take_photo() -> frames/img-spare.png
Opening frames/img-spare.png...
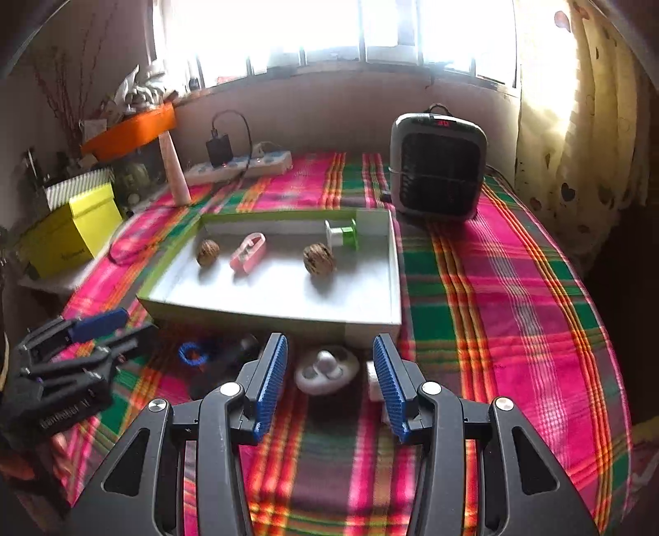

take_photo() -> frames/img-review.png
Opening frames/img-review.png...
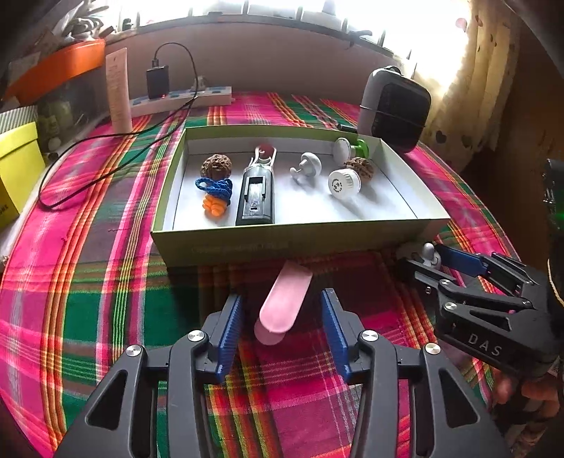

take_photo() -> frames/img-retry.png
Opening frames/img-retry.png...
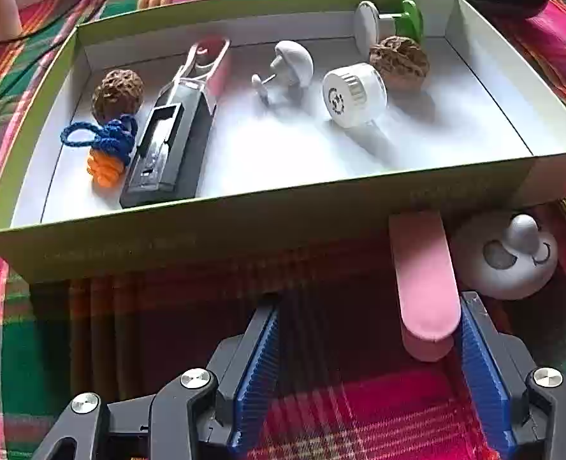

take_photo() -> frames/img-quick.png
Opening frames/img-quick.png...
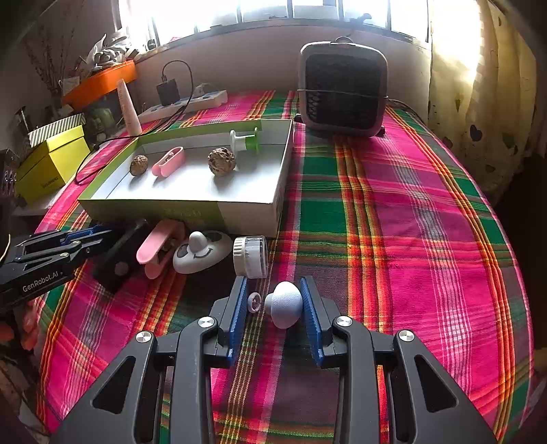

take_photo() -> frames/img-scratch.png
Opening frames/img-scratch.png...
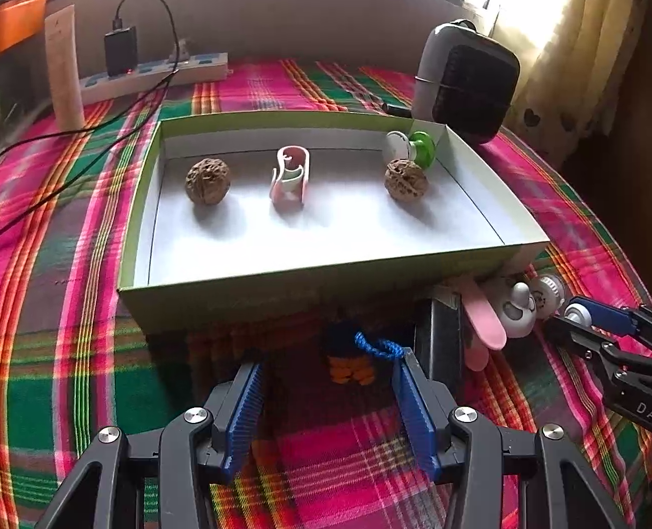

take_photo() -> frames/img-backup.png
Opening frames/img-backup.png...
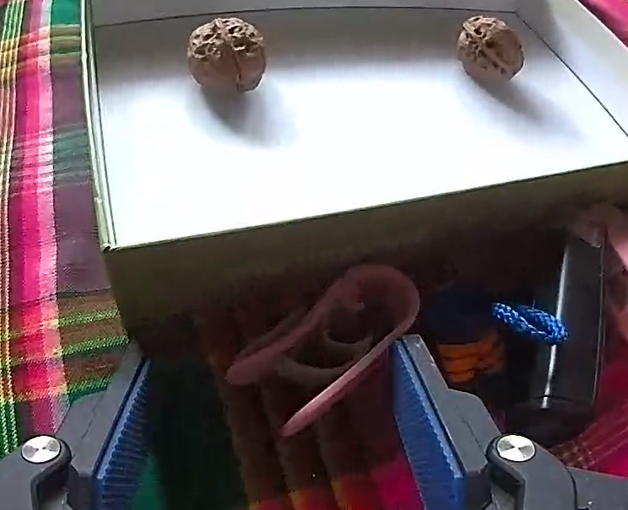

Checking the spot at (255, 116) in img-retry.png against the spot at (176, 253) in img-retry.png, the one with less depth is the spot at (176, 253) in img-retry.png.
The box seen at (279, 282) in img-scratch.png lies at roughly 116 mm from the camera.
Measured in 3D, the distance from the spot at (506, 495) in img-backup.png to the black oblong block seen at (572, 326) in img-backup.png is 65 mm.
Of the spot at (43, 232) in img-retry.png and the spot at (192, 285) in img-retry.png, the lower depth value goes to the spot at (43, 232) in img-retry.png.
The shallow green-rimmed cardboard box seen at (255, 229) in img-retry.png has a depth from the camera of 127 mm.
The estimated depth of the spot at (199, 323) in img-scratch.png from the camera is 123 mm.
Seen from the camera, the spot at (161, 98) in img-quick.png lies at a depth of 410 mm.
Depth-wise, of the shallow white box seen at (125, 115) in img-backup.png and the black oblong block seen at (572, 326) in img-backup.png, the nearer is the black oblong block.
